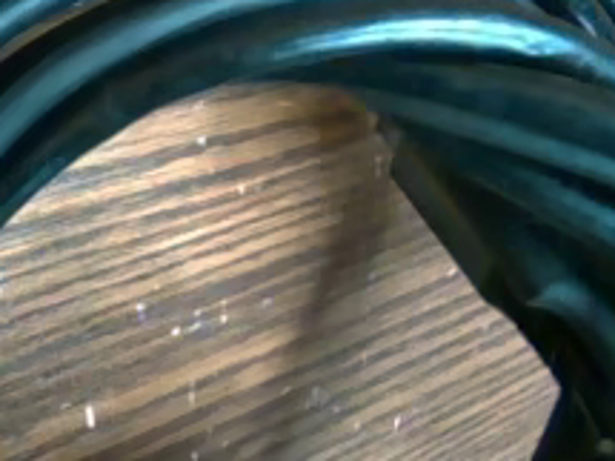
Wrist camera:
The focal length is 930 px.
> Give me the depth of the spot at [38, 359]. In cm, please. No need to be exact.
10 cm
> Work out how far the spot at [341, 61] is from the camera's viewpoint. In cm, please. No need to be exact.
10 cm
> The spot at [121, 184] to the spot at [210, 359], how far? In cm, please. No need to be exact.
3 cm
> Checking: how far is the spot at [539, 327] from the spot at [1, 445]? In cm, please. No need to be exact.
6 cm
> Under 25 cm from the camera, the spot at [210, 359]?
yep
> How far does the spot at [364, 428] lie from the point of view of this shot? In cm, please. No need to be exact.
15 cm
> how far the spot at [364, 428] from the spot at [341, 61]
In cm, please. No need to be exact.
7 cm
